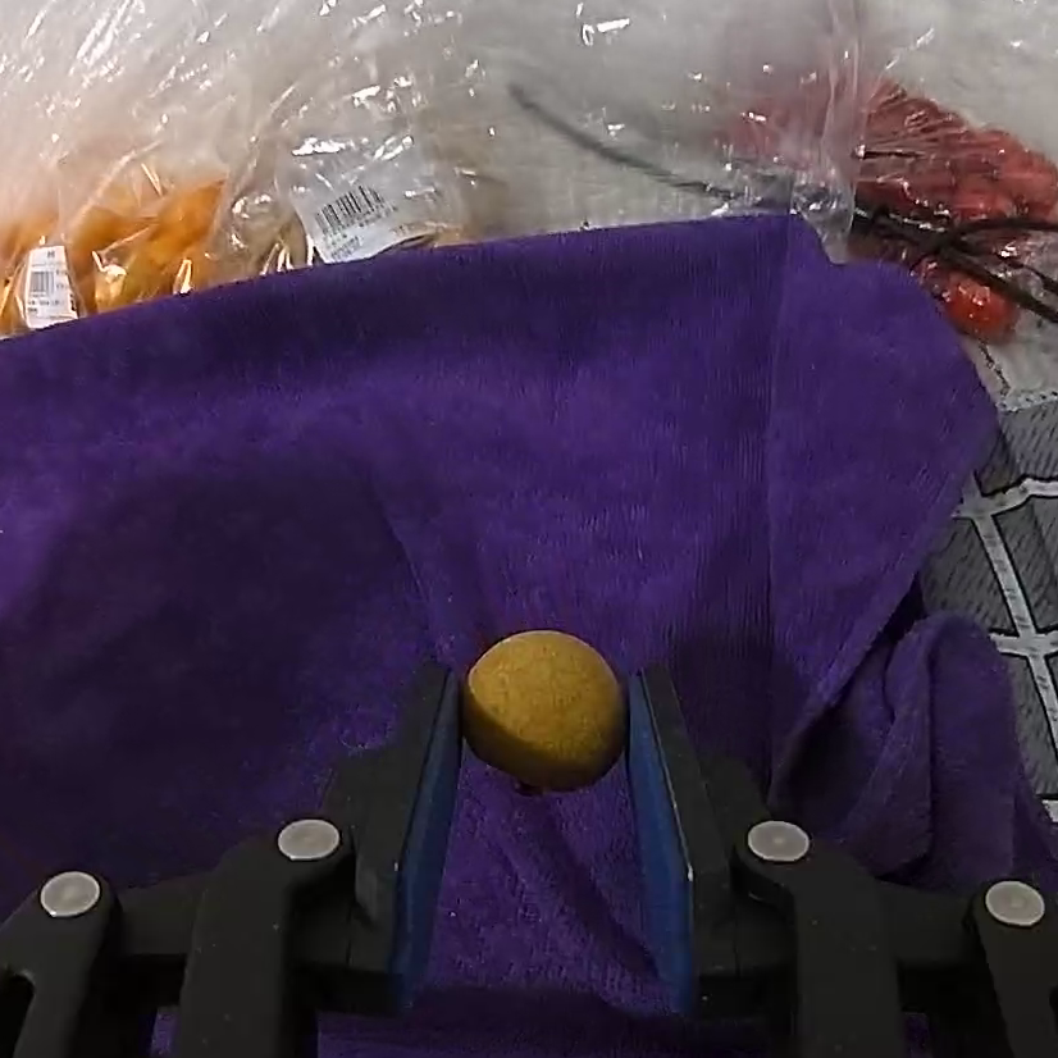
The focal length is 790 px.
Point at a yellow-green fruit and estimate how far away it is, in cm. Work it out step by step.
Pixel: (545, 710)
Endpoints: (544, 632), (544, 789)
Size in pixels = 789 - 632 = 157 px
True size: about 2.4 cm
Depth = focal length * true size / size in pixels = 790 * 2.4 / 157 = 12.1 cm
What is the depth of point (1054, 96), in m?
0.223
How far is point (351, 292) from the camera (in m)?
0.224
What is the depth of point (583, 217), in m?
0.238
